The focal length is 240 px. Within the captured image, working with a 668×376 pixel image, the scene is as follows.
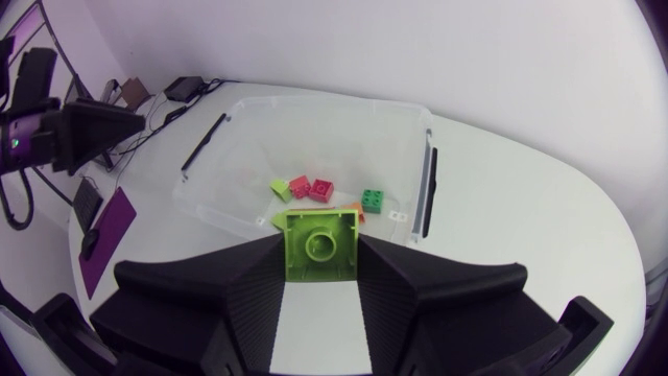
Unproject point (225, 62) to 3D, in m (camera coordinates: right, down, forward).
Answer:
(-0.354, -0.409, 0.732)

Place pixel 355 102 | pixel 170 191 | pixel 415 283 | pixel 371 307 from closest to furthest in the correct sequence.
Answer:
pixel 415 283 → pixel 371 307 → pixel 355 102 → pixel 170 191

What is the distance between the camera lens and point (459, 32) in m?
0.314

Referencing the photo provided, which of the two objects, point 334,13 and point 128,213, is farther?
point 128,213

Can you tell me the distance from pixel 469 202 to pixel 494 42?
28.8cm

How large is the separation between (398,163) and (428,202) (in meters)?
0.116

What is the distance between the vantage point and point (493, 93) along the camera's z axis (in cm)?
36.3

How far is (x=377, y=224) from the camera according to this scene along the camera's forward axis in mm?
361

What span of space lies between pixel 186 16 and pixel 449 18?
83.6 centimetres

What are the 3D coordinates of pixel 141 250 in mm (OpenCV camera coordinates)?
(-444, 180, 429)

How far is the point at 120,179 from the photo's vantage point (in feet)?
2.101

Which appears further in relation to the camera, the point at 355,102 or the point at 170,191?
the point at 170,191

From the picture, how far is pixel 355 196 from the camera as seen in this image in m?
0.396

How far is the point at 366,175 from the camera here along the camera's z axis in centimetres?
34.8

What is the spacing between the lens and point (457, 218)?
0.332 meters

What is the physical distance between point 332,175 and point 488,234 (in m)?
0.275

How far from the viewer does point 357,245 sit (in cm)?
9.7

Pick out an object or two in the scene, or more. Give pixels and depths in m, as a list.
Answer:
- container (312,104): 0.289 m
